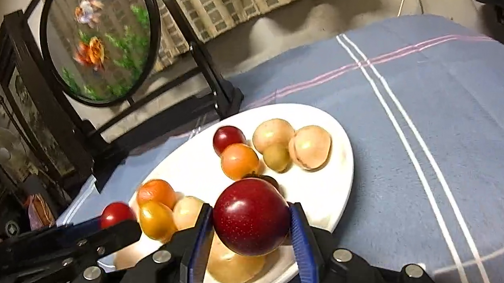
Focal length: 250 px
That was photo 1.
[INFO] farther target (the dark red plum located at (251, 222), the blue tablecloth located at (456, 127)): blue tablecloth
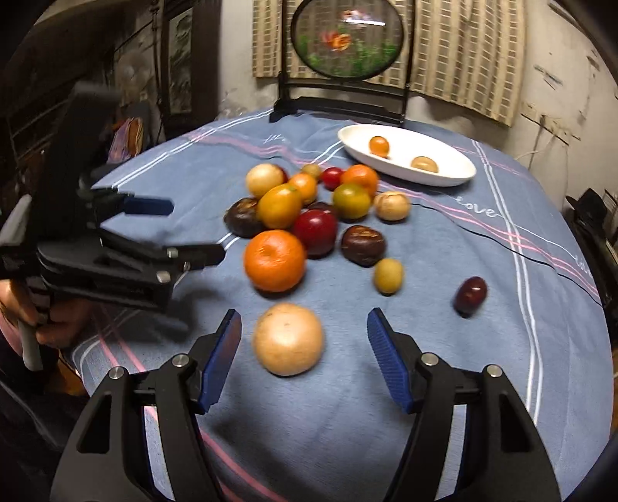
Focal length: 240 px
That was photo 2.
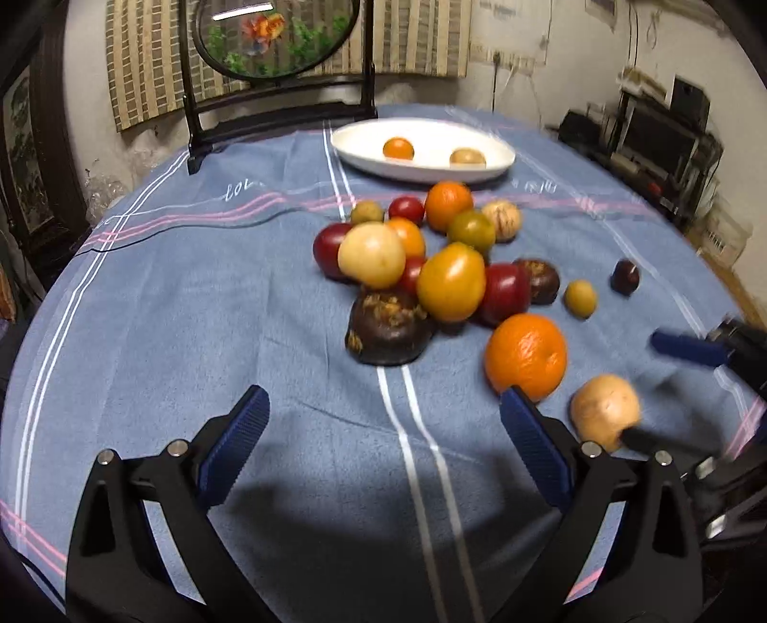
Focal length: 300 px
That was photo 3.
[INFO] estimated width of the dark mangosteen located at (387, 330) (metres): 0.05
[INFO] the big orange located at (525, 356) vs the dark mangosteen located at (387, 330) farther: dark mangosteen
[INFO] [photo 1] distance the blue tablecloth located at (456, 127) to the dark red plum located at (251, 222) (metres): 0.19
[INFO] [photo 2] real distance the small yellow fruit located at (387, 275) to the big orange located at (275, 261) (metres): 0.08
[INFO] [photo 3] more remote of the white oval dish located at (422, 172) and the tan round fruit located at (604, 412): white oval dish
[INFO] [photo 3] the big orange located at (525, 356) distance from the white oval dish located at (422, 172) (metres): 0.23
